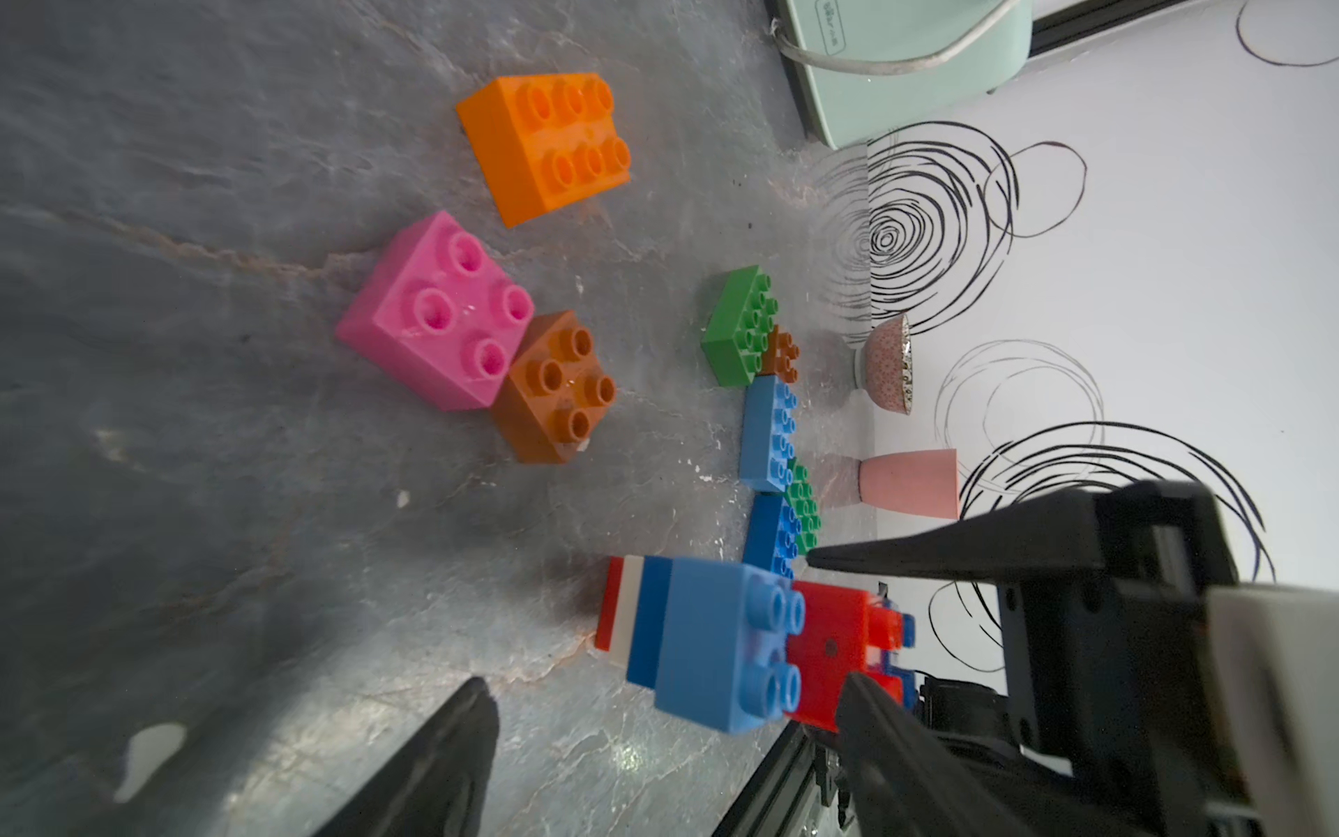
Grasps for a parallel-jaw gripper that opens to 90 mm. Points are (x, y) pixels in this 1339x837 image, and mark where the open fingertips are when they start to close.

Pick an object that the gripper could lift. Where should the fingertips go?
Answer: [[448, 459], [533, 267]]

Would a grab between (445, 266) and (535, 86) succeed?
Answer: No

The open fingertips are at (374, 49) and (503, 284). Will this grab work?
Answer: No

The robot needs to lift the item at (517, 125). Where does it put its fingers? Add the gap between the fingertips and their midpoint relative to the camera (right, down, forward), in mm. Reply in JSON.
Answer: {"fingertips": [[506, 49], [577, 242]], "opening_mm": 54, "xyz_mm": [-39, -82, 151]}

